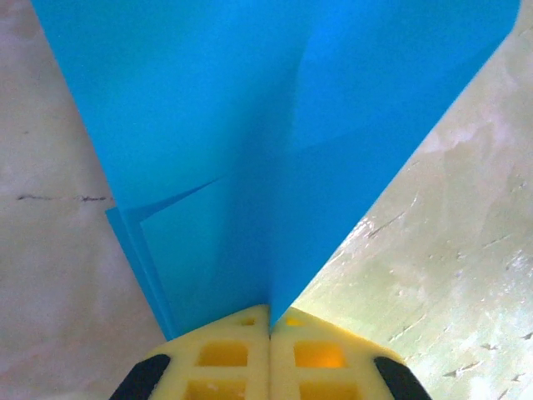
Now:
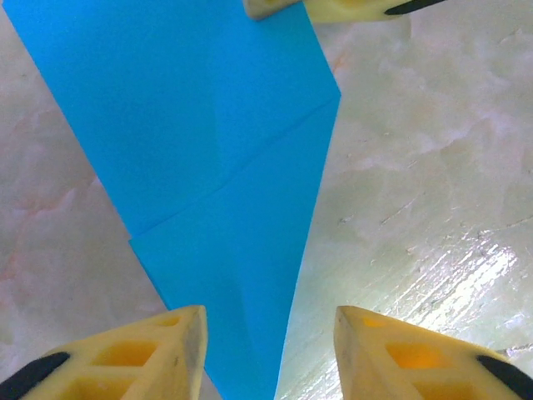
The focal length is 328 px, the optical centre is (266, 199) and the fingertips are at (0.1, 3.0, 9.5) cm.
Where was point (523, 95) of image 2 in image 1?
[525, 102]
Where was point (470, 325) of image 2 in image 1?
[432, 349]
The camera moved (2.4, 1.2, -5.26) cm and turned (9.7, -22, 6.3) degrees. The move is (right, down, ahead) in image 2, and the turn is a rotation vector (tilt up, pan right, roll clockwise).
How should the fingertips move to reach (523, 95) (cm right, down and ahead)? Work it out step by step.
Same point in image 1: (525, 102)
Lens distortion: small
With the camera's turn undone = (525, 102) rotated by (-9.7, 22, -6.3) degrees = (789, 76)
Parallax in x = 789 - 523 = 266 px
Pixels from centre = 789 - 266 = 523 px
Depth = (focal length * move right - pixels from centre * move ahead) / parallax = (328 * 2.4 - 523 * (-5.26)) / 266 = (787.2 - (-2750.98)) / 266 = 3538.18 / 266 = 13.3 cm
Right of the camera = (x - centre x) * depth / focal length = (523 - 266) * 13.3 / 328 = 10.4 cm
Down from the camera = (y - centre y) * depth / focal length = (95 - 199) * 13.3 / 328 = -4.2 cm
Offset = (right, down, depth) - fingertips = (10.4, -4.2, 13.3) - (0.1, 3.0, 9.5) = (10.3, -7.2, 3.8) cm
Is that point where the fingertips would close? no
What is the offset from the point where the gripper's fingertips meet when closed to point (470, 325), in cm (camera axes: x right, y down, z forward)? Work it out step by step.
Same point in image 1: (432, 349)
Lens distortion: small
With the camera's turn undone = (432, 349) rotated by (-9.7, 22, -6.3) degrees = (714, 464)
Parallax in x = 714 - 470 = 244 px
Pixels from centre = 714 - 266 = 448 px
Depth = (focal length * move right - pixels from centre * move ahead) / parallax = (328 * 2.4 - 448 * (-5.26)) / 244 = (787.2 - (-2356.48)) / 244 = 3143.68 / 244 = 12.9 cm
Right of the camera = (x - centre x) * depth / focal length = (470 - 266) * 12.9 / 328 = 8.0 cm
Down from the camera = (y - centre y) * depth / focal length = (325 - 199) * 12.9 / 328 = 5.0 cm
Offset = (right, down, depth) - fingertips = (8.0, 5.0, 12.9) - (0.1, 3.0, 9.5) = (7.9, 2.0, 3.4) cm
Is that point where the fingertips would close? no
